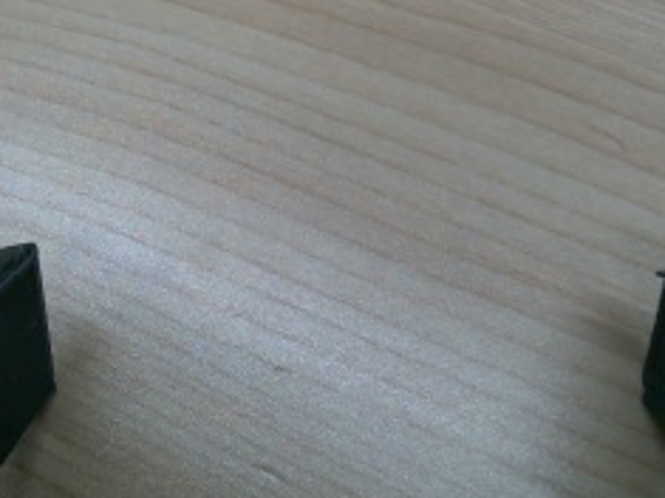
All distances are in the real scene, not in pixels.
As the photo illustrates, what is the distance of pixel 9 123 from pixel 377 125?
0.229ft

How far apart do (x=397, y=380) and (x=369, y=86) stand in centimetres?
5.6

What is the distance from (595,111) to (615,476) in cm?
6.6

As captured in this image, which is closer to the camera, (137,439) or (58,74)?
(137,439)

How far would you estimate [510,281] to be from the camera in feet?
0.35

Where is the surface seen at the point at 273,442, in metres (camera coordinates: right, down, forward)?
(-0.009, 0.029, 0.093)

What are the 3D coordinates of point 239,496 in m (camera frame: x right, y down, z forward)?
(-0.014, 0.036, 0.090)

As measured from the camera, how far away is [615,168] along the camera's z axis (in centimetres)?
11.5

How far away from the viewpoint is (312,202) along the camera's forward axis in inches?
4.29

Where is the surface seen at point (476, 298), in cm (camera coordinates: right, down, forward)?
(2.4, 0.8, 10.4)

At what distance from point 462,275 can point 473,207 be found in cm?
1.3

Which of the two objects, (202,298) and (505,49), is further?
(505,49)

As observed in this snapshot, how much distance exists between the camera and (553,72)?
0.12m

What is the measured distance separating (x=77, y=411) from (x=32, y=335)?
0.02 meters

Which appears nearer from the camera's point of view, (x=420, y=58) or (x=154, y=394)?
(x=154, y=394)

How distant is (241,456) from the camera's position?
0.09 metres

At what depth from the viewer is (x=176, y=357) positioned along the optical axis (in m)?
0.10

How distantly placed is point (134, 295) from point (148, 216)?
1.5cm

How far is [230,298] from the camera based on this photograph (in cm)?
10.2

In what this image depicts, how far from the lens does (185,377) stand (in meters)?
0.10

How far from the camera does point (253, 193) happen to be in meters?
0.11
